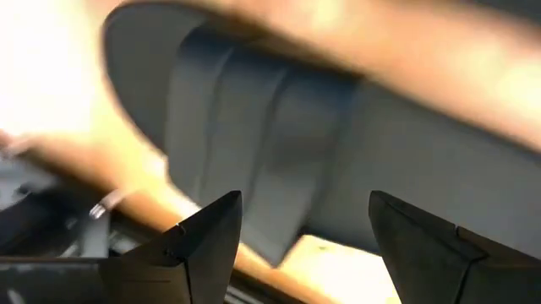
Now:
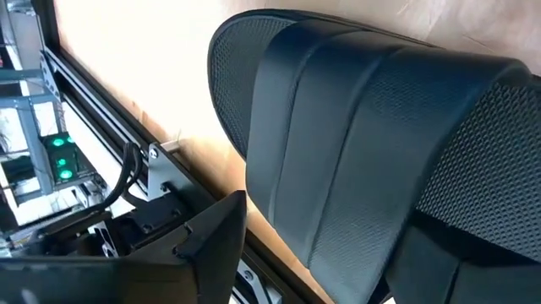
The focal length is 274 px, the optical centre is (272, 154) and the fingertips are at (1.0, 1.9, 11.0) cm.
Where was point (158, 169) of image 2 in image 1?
[7, 174]
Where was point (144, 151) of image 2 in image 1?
out of view
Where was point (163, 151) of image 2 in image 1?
[13, 155]
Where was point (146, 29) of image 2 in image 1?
out of view
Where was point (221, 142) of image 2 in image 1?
[79, 135]
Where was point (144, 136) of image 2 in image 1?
out of view
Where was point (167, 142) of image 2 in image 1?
[13, 145]
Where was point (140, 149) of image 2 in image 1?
out of view
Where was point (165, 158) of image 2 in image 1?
[15, 161]
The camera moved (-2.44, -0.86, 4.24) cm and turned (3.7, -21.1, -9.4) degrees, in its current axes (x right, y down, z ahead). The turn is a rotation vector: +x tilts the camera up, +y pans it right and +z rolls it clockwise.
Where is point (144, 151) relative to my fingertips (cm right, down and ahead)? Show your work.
Match in image 1: out of view, so can't triangulate
Estimated depth ≈ 30.5 cm
Right of the camera ≈ -14.4 cm
Down from the camera ≈ -0.4 cm
From the fingertips = (right, down, depth) - fingertips = (-14.4, -0.4, 30.5) - (1.0, 1.9, 11.0) = (-15.4, -2.3, 19.5) cm
Is that point where the fingertips would close? no
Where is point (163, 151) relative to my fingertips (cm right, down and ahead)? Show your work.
Match in image 1: (13, 155)
Lens distortion: small
With the camera's turn undone = (13, 155) rotated by (-3.7, 21.1, 9.4) degrees = (161, 145)
Parallax in y = 145 - 151 = -6 px, too small to triangulate
Estimated depth ≈ 27.4 cm
Right of the camera = (x - centre x) * depth / focal length = (163 - 272) * 27.4 / 274 = -10.9 cm
Down from the camera = (y - centre y) * depth / focal length = (151 - 154) * 27.4 / 274 = -0.3 cm
From the fingertips = (right, down, depth) - fingertips = (-10.9, -0.3, 27.4) - (1.0, 1.9, 11.0) = (-11.9, -2.2, 16.4) cm
Is that point where the fingertips would close? no
